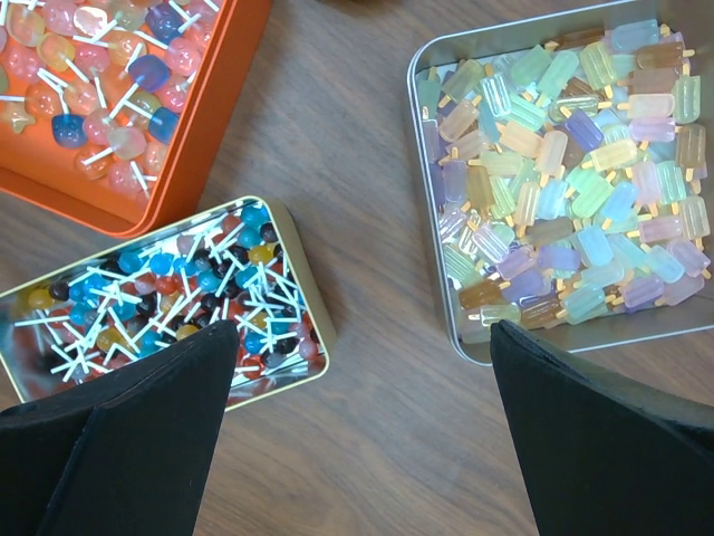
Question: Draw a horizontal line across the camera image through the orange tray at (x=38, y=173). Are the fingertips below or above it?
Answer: Below

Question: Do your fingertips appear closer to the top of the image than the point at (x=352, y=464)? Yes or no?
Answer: Yes

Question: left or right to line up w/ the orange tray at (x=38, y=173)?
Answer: Left

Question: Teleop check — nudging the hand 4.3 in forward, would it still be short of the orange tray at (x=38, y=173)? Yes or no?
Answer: Yes

